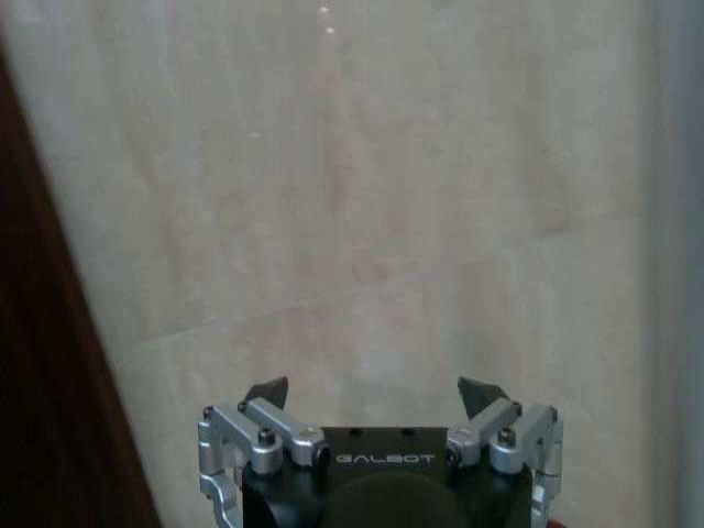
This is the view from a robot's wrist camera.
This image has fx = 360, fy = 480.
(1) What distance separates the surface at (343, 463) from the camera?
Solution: 12.9 centimeters.
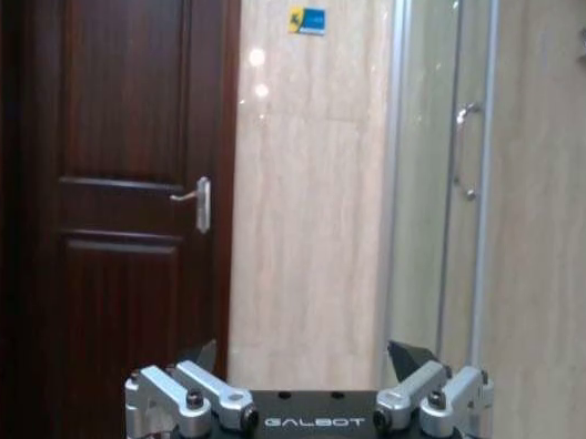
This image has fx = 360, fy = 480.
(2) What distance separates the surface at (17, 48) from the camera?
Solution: 117.4 centimeters.
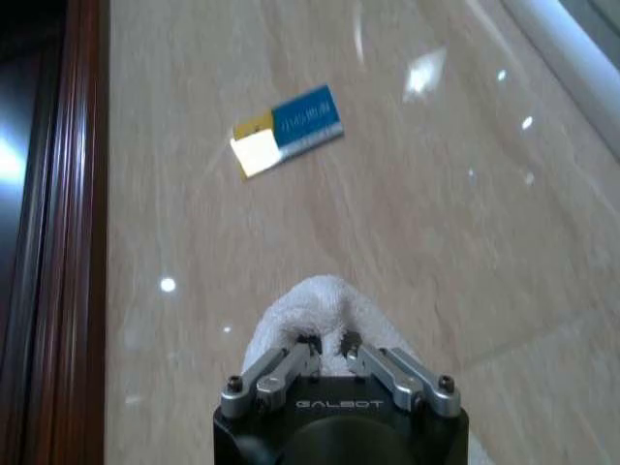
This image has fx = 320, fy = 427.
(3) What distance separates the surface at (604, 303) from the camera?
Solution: 27.5 centimeters.
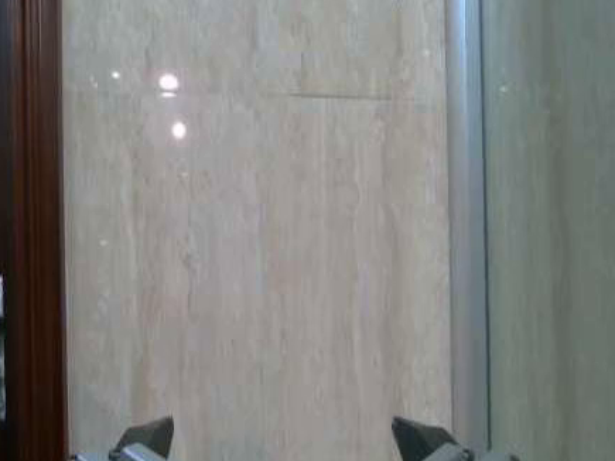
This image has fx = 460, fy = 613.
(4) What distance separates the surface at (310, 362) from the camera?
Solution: 59.6 centimeters.
